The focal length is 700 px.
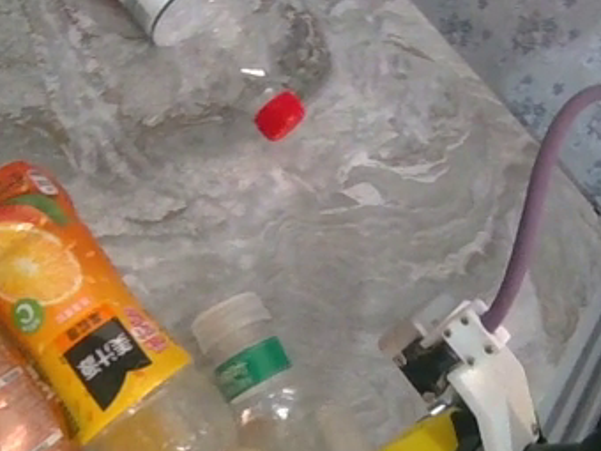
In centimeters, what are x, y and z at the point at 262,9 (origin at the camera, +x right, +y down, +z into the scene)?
(-2.9, -16.6, 55.4)

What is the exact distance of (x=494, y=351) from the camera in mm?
264

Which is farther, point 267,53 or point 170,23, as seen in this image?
point 267,53

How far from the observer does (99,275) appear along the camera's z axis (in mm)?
317

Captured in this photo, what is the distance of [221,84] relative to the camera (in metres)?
0.494

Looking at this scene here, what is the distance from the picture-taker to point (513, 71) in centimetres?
72.5

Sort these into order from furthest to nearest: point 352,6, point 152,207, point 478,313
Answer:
point 352,6
point 152,207
point 478,313

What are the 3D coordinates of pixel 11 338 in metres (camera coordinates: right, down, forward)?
(-0.126, 0.049, 0.302)

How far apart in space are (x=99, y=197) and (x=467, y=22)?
476 mm

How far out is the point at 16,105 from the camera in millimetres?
406

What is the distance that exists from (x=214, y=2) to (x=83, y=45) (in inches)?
3.48

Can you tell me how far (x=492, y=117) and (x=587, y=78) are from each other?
4.76 inches

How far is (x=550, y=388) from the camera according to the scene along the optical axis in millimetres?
514

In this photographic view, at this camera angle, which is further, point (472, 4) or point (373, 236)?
point (472, 4)

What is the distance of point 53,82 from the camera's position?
0.427m

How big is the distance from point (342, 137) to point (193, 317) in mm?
202

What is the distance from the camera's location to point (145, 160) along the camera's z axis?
43.2 cm

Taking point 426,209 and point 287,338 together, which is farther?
point 426,209

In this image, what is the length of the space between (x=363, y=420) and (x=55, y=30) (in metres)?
0.308

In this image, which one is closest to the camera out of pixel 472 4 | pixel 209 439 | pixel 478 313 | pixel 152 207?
pixel 478 313

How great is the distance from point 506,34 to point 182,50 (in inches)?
14.58

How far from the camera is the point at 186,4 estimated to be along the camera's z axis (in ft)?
1.468

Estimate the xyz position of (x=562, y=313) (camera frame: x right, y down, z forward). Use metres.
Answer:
(0.217, 0.073, 0.561)
